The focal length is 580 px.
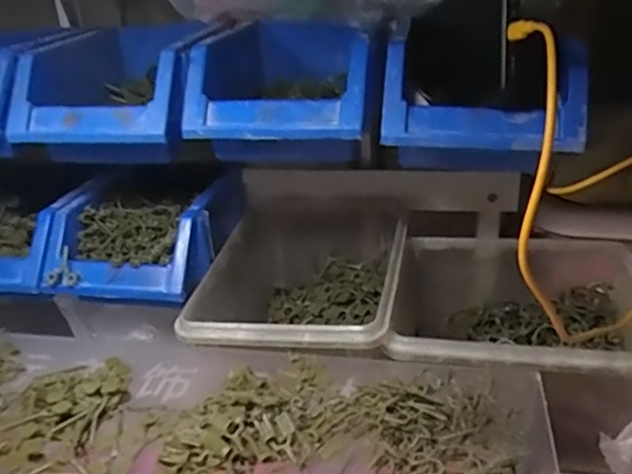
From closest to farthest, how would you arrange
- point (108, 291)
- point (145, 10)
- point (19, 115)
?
point (19, 115), point (108, 291), point (145, 10)

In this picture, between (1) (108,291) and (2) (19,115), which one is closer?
(2) (19,115)

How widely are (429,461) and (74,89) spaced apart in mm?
408

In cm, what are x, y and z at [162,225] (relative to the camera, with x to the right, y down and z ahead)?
(-13.0, -1.0, 49.6)

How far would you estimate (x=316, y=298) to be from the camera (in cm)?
57.4

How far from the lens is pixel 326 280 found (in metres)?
0.594

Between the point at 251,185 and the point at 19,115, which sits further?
the point at 251,185

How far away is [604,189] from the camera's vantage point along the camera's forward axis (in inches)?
19.32

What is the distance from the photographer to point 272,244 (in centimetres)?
59.2

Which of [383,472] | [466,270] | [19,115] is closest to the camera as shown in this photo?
[383,472]

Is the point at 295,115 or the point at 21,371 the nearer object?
the point at 295,115

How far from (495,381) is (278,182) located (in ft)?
0.935

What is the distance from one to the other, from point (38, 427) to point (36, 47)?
0.907ft

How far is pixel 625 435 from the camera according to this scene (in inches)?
15.02

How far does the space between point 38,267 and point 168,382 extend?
156 mm

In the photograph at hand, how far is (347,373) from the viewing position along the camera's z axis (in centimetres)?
40.1

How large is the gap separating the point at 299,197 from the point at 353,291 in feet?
0.352

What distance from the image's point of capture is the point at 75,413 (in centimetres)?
36.5

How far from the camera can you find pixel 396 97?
368 millimetres

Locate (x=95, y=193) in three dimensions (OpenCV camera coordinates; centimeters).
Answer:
(-20.0, -3.9, 53.0)

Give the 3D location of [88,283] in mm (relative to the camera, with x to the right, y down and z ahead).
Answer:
(-181, 37, 464)

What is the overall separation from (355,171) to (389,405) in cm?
28.7

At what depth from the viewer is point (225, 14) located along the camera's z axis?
0.515 meters
